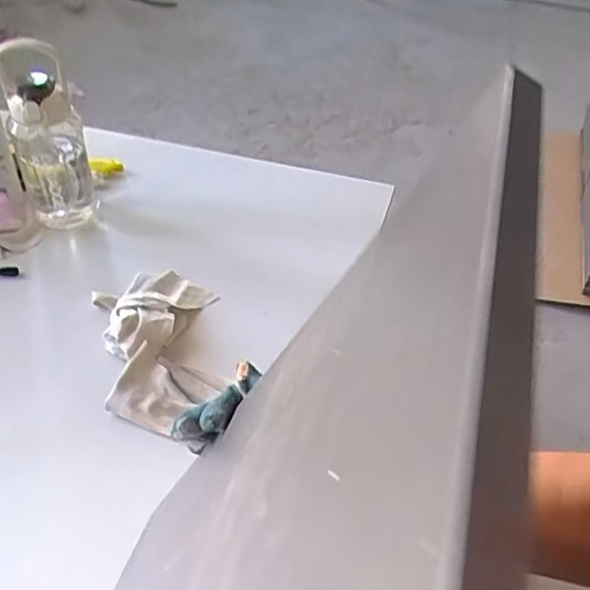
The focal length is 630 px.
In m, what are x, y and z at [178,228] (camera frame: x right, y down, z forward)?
(-0.202, -0.115, 1.092)

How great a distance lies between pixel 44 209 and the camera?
1.027 m

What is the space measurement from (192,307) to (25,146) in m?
0.366

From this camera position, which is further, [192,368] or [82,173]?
[82,173]

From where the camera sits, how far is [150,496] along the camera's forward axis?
684 millimetres

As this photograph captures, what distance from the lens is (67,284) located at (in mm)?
947

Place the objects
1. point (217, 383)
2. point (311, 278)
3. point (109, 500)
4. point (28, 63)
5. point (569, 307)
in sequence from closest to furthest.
point (109, 500)
point (217, 383)
point (28, 63)
point (311, 278)
point (569, 307)

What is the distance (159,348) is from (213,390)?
0.107 metres

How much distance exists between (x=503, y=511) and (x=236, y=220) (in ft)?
2.452

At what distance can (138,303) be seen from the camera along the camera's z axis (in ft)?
2.822

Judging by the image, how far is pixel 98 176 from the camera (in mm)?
1143

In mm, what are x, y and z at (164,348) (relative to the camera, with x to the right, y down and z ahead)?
(-176, 72, 843)

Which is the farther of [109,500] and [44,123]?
[44,123]

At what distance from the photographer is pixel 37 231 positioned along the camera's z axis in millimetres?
1035

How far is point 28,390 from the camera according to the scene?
2.573ft

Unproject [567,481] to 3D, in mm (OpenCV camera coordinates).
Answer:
(182, 125, 417)

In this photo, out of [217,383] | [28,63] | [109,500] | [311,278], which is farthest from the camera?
[311,278]

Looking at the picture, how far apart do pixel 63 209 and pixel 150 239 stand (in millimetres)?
157

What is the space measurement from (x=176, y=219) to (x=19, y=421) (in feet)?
1.486

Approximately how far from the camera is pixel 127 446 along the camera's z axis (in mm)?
733

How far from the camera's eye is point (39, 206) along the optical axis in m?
1.024

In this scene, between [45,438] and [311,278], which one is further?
[311,278]

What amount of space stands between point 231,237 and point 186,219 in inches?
3.21
